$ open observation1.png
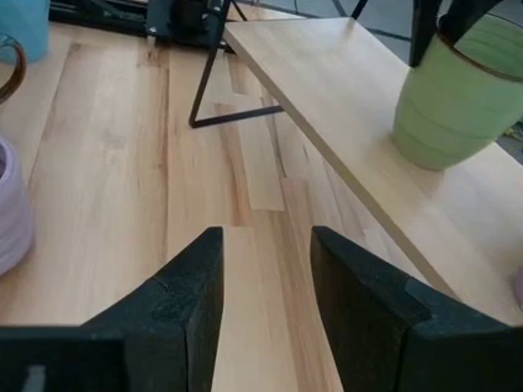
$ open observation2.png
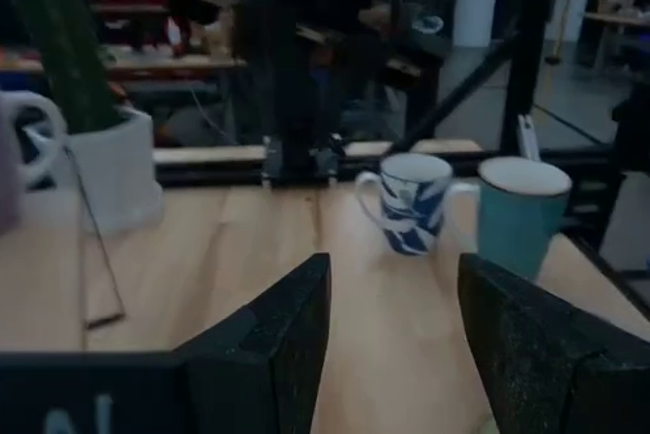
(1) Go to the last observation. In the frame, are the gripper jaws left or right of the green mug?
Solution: Left.
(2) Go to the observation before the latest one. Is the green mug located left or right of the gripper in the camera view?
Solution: Right.
